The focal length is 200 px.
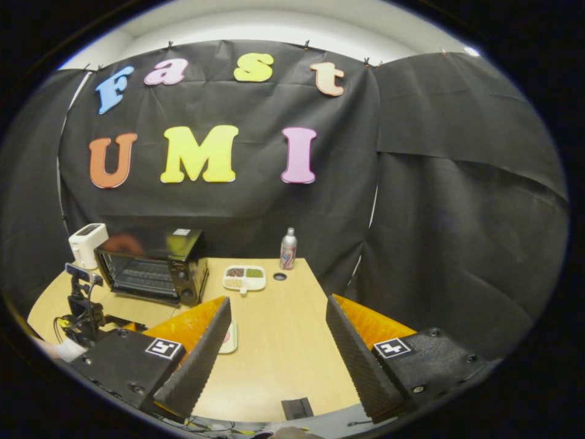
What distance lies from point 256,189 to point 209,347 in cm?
87.2

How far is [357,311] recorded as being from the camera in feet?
0.387

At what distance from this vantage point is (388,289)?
87.9 cm

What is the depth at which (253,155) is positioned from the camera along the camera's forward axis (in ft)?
2.841

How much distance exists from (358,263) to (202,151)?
1.146 m

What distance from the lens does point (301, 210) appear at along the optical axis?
0.992 metres

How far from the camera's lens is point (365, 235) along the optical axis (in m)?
1.135

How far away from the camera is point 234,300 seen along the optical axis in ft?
1.827

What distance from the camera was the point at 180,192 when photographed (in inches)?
31.63

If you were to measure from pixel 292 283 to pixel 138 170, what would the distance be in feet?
2.928

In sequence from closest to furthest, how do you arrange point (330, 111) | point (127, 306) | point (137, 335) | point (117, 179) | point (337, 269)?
point (137, 335) → point (127, 306) → point (117, 179) → point (330, 111) → point (337, 269)

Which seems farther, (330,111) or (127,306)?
(330,111)

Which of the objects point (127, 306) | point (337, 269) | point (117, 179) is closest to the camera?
point (127, 306)

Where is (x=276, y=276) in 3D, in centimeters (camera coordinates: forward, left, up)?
(73.5, 5.8, -25.3)

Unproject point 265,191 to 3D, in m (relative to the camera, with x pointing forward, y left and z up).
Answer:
(0.921, 0.125, 0.151)

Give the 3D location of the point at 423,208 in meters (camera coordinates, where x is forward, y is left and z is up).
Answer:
(0.735, -0.591, 0.061)

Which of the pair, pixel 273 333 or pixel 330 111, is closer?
pixel 273 333

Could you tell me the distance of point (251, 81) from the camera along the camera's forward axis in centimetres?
75.8

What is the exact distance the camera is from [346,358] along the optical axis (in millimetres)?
87

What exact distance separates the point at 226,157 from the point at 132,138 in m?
0.511

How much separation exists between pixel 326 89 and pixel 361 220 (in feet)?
2.949

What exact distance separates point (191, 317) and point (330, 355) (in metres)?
0.445

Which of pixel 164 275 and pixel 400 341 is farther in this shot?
pixel 164 275
